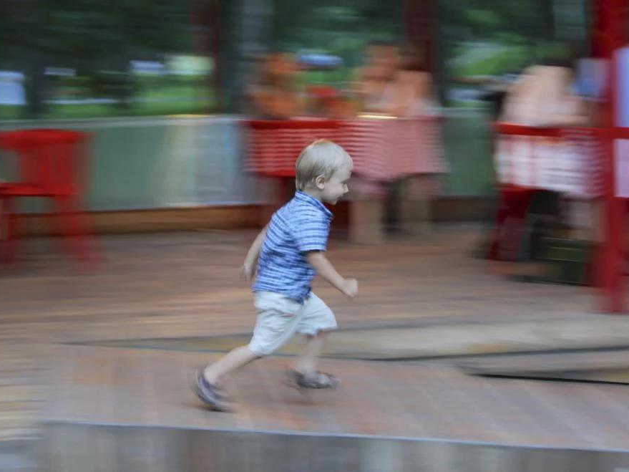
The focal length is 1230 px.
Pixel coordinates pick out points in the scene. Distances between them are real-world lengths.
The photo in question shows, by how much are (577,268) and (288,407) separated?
2.58 meters

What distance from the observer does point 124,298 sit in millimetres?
6934

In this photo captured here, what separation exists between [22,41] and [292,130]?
247cm

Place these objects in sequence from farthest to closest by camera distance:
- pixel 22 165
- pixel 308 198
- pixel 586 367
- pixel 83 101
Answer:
pixel 83 101
pixel 22 165
pixel 586 367
pixel 308 198

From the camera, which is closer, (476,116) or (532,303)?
(532,303)

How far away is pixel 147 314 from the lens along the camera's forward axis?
6460 millimetres

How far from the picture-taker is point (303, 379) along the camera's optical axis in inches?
195

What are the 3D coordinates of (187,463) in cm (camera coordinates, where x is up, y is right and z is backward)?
(-82, -46, -444)

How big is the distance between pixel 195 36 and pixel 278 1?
28.1 inches

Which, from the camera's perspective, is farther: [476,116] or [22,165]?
[476,116]

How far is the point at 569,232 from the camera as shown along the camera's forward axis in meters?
7.44

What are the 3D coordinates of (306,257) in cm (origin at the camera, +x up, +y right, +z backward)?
(-8, -3, -454)

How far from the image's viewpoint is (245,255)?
842 cm

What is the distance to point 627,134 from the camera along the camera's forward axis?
617 centimetres

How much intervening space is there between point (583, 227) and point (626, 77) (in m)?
1.38

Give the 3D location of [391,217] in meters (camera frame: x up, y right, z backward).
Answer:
(0.14, 0.59, -9.44)

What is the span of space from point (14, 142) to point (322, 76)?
2849 mm

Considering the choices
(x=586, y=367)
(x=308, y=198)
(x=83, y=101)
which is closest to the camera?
(x=308, y=198)

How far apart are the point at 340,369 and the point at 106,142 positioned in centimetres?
459

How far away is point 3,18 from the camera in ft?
31.2

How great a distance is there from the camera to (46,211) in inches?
361

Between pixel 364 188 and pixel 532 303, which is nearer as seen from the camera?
pixel 532 303

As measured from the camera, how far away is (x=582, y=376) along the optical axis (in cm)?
551
